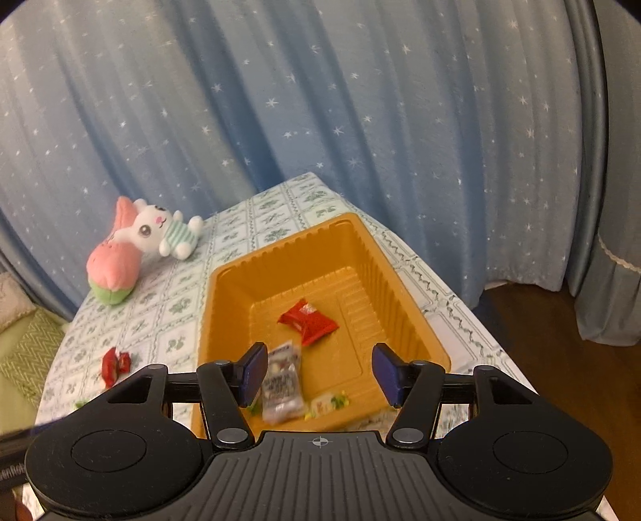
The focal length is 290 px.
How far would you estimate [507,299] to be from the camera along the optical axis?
1.127 metres

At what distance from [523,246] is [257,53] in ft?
3.790

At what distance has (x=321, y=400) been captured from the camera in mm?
260

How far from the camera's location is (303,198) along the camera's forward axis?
2.096ft

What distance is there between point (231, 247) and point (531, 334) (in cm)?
113.5

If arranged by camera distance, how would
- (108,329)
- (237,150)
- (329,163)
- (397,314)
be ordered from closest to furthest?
(397,314)
(108,329)
(237,150)
(329,163)

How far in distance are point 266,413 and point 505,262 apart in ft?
3.941

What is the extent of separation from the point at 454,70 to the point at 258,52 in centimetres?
52.5

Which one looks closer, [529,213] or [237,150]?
[237,150]

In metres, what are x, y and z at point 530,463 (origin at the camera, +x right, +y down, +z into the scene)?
(0.042, 0.037, 0.040)

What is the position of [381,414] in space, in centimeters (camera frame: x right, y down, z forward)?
(5.5, 12.1, 24.1)

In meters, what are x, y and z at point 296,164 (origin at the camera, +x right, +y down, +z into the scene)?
(-0.064, -0.320, 0.808)

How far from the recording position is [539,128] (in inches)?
27.00

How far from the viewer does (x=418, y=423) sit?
2.40 inches

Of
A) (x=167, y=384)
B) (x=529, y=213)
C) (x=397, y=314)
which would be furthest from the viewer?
(x=529, y=213)

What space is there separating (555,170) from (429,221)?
1.684 ft

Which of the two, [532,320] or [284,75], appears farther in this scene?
[532,320]

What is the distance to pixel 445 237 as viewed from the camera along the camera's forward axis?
36.48 inches

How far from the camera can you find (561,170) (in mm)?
722

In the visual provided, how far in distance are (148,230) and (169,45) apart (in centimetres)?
47.4

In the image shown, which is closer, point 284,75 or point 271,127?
point 284,75

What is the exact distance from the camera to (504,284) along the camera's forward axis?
3.880ft

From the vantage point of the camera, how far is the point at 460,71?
24.51 inches
